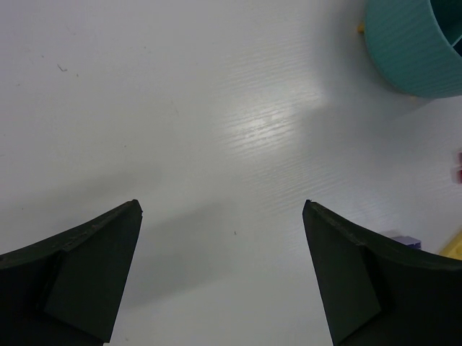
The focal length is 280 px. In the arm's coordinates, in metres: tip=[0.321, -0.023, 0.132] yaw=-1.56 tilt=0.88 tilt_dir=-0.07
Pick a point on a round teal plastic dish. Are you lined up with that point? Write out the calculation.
Round teal plastic dish: at (413, 36)
Spot straight below the gripper: (213, 193)
Error right in the picture ≈ 0.152 m
Error up in the picture ≈ 0.122 m
Picture right, in the arm's axes = (cos(yaw), sin(yaw)) = (cos(-1.56), sin(-1.56)) = (0.011, -1.000)
Picture up, in the arm's axes = (-sin(yaw), cos(yaw)) = (1.000, 0.011)
Move = error right × picture right + error up × picture up = 0.152 × (0.011, -1.000) + 0.122 × (1.000, 0.011) = (0.124, -0.151) m
Target = tip + move = (0.321, -0.023) + (0.124, -0.151) = (0.445, -0.174) m
Length of the move = √(0.124² + (-0.151)²) = 0.195 m
Lined up (within 0.02 m)? 0.195 ≥ 0.02, so no
